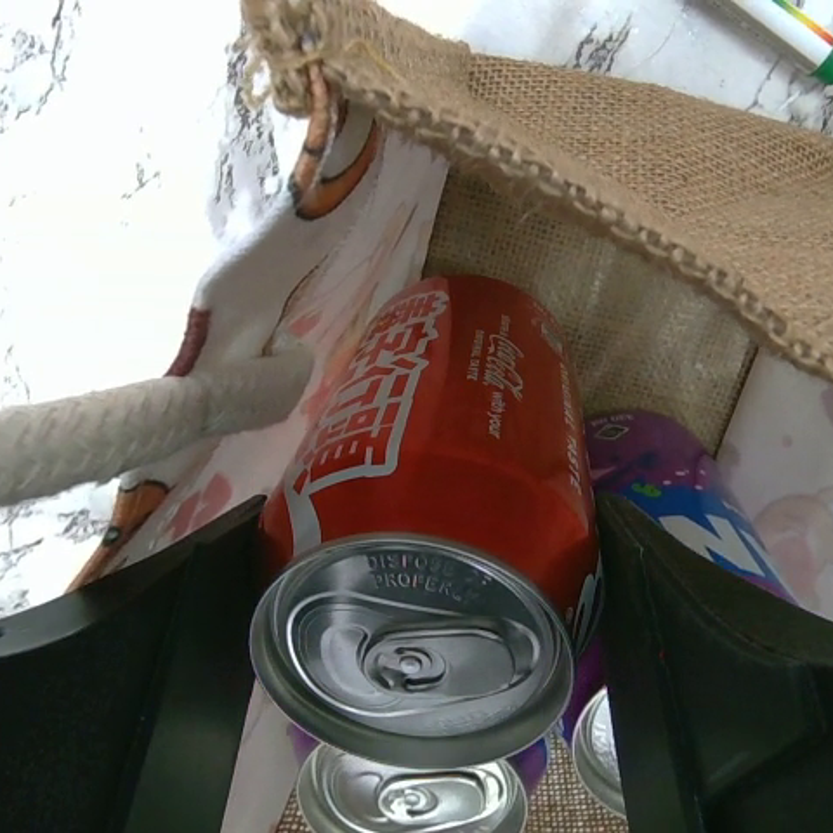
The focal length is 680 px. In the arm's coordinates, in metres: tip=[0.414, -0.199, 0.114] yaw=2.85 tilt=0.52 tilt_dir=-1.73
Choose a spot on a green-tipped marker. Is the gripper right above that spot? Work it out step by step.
Green-tipped marker: pixel (790, 32)
Where the gripper would land: (433, 510)
Offset right in the image ≈ 0.090 m
Offset up in the image ≈ 0.105 m
Image right, in the arm's axes = (cos(yaw), sin(yaw)) = (cos(2.85), sin(2.85)) = (-0.958, 0.287)
Image up, in the arm's axes = (-sin(yaw), cos(yaw)) = (-0.287, -0.958)
Move = offset right * image right + offset up * image up = 0.090 * (-0.958, 0.287) + 0.105 * (-0.287, -0.958) = (-0.116, -0.075) m
Target = tip + move = (0.414, -0.199) + (-0.116, -0.075) = (0.298, -0.274) m
Distance to move = sqrt((-0.116)^2 + (-0.075)^2) = 0.138 m
Lined up (within 0.02 m)? 0.138 >= 0.02, so no
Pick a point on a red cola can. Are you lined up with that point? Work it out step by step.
Red cola can: pixel (434, 469)
Where the gripper would land: (433, 510)
Offset right in the image ≈ 0.005 m
Offset up in the image ≈ 0.026 m
Image right, in the arm's axes = (cos(yaw), sin(yaw)) = (cos(2.85), sin(2.85)) = (-0.958, 0.287)
Image up, in the arm's axes = (-sin(yaw), cos(yaw)) = (-0.287, -0.958)
Move = offset right * image right + offset up * image up = 0.005 * (-0.958, 0.287) + 0.026 * (-0.287, -0.958) = (-0.012, -0.023) m
Target = tip + move = (0.414, -0.199) + (-0.012, -0.023) = (0.402, -0.222) m
Distance to move = sqrt((-0.012)^2 + (-0.023)^2) = 0.026 m
Lined up (within 0.02 m)? 0.026 >= 0.02, so no
